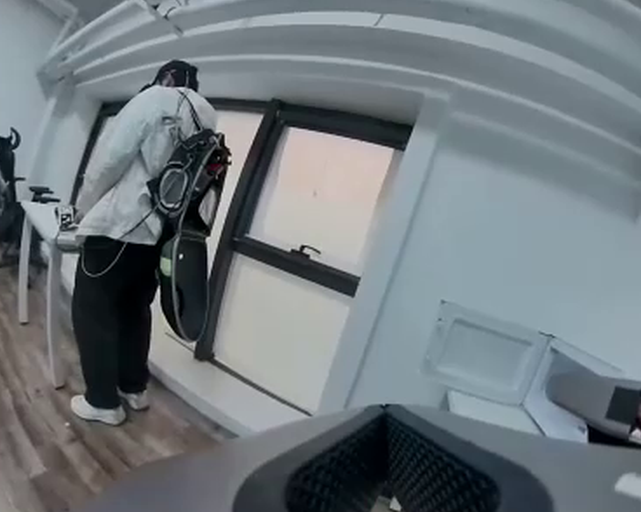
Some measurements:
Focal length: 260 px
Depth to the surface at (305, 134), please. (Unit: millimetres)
I'd say 1522 mm.
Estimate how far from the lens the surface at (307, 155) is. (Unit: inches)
Depth: 59.3 in.
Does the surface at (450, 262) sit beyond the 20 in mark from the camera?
yes
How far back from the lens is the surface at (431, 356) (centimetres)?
Looks like 67.5 cm.
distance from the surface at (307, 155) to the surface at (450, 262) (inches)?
Around 39.8 in.
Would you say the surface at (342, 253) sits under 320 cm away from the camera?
yes
